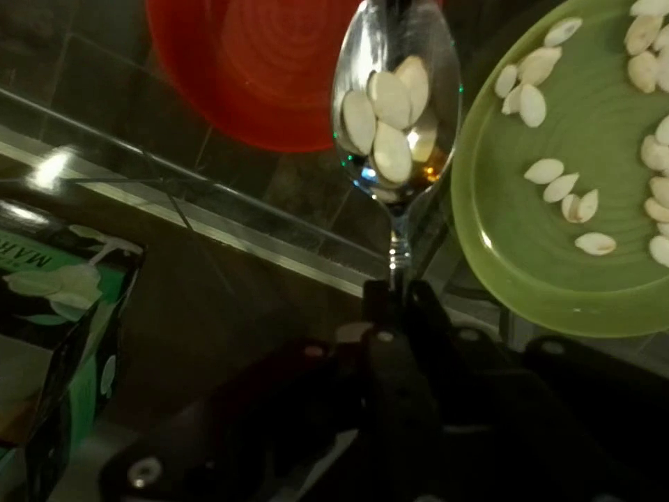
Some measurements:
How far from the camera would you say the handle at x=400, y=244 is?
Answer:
Approximately 0.169 meters.
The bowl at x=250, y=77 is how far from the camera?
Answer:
Approximately 0.257 meters.
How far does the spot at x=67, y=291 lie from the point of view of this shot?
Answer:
Approximately 0.237 meters.
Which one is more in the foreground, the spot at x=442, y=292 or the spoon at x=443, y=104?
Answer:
The spoon at x=443, y=104.
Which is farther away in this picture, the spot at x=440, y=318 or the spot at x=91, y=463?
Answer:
The spot at x=91, y=463.
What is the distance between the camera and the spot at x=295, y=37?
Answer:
Approximately 0.253 meters.
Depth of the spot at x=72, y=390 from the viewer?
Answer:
Approximately 0.251 meters.
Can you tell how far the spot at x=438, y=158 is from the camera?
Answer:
Approximately 0.167 meters.
